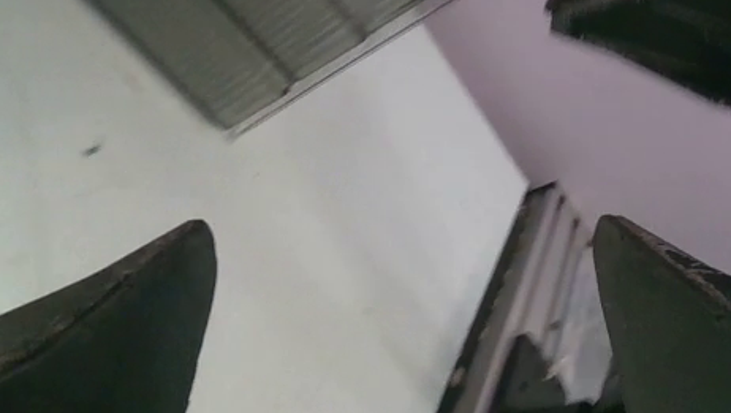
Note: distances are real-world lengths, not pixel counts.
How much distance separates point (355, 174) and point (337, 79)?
7.3 centimetres

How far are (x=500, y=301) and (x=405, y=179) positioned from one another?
13.0 cm

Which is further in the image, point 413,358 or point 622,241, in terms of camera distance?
point 413,358

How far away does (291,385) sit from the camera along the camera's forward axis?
36.4 centimetres

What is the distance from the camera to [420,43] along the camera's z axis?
0.600m

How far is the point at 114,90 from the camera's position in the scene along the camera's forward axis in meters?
0.344

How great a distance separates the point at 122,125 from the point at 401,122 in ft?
0.799

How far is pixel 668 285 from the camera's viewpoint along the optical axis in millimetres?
105

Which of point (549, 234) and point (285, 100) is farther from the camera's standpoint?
point (549, 234)

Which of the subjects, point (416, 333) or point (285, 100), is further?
point (416, 333)

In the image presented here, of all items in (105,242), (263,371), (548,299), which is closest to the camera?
(105,242)

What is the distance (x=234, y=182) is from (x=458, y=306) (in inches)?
7.98

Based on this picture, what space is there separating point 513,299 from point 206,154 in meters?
0.295

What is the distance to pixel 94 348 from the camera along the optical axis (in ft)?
0.316

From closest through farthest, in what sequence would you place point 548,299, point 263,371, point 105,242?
point 105,242, point 263,371, point 548,299

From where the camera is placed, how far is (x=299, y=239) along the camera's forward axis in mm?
406

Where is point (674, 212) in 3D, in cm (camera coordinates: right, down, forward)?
(31.5, 0.6, 67.4)

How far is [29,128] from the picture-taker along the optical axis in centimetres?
30.5

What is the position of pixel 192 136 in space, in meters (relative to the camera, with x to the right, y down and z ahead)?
(-0.093, -0.038, 0.371)

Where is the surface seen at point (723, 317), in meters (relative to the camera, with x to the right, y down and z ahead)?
(0.047, 0.015, 0.087)

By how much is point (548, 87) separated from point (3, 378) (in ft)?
2.074

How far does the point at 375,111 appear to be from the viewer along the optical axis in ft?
1.672

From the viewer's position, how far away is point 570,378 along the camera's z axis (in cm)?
57.6
